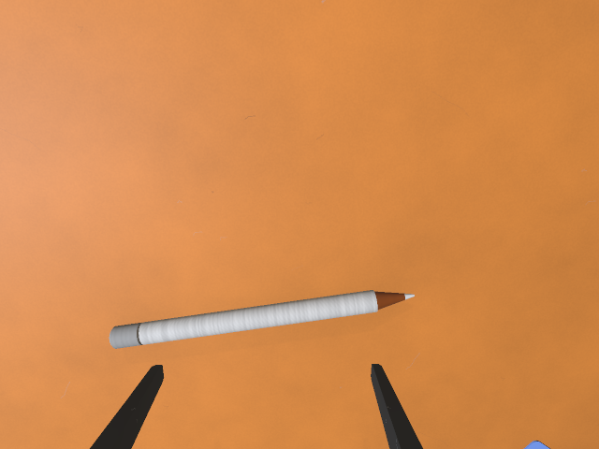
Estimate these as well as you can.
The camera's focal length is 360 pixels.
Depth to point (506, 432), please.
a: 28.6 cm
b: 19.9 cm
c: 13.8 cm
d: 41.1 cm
b: 19.9 cm
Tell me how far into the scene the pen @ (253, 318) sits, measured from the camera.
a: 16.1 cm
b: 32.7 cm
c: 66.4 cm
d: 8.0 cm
a: 16.1 cm
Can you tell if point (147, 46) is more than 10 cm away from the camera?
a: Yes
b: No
a: Yes
